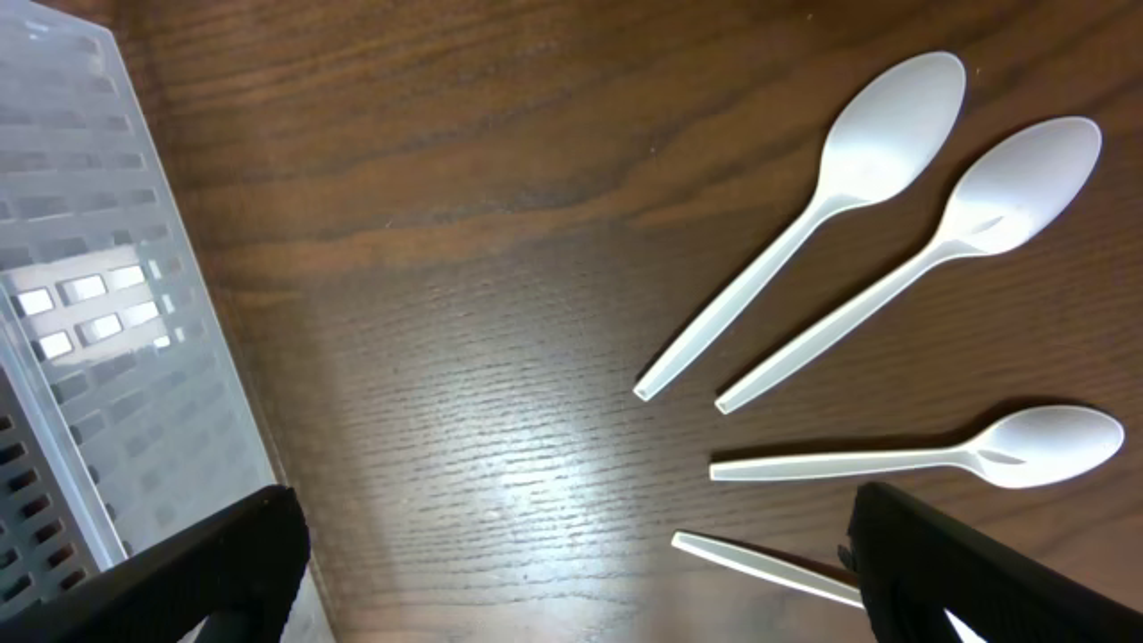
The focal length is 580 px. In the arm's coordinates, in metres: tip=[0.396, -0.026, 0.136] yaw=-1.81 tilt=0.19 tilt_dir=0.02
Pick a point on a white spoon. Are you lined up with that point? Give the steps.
White spoon: pixel (890, 127)
Going straight down, the gripper lands at: (585, 317)
Offset right in the picture ≈ 0.108 m
Offset up in the picture ≈ 0.075 m
Picture right, in the arm's axes = (cos(yaw), sin(yaw)) = (cos(-1.81), sin(-1.81)) = (-0.237, -0.972)
Picture up, in the arm's axes = (-sin(yaw), cos(yaw)) = (0.972, -0.237)
Move = offset right * picture right + offset up * picture up = 0.108 * (-0.237, -0.972) + 0.075 * (0.972, -0.237) = (0.047, -0.123) m
Goal = tip + move = (0.396, -0.026) + (0.047, -0.123) = (0.443, -0.149) m
Length of the move = sqrt(0.047^2 + (-0.123)^2) = 0.132 m
Lined up (within 0.02 m)? 0.132 >= 0.02, so no
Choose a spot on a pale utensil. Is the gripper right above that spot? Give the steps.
Pale utensil: pixel (1049, 443)
Going straight down, the gripper lands at: (585, 317)
Offset right in the picture ≈ 0.191 m
Offset up in the picture ≈ -0.048 m
Picture right, in the arm's axes = (cos(yaw), sin(yaw)) = (cos(-1.81), sin(-1.81)) = (-0.237, -0.972)
Picture up, in the arm's axes = (-sin(yaw), cos(yaw)) = (0.972, -0.237)
Move = offset right * picture right + offset up * picture up = 0.191 * (-0.237, -0.972) + (-0.048) * (0.972, -0.237) = (-0.092, -0.174) m
Goal = tip + move = (0.396, -0.026) + (-0.092, -0.174) = (0.304, -0.200) m
Length of the move = sqrt((-0.092)^2 + (-0.174)^2) = 0.197 m
Lined up (within 0.02 m)? 0.197 >= 0.02, so no
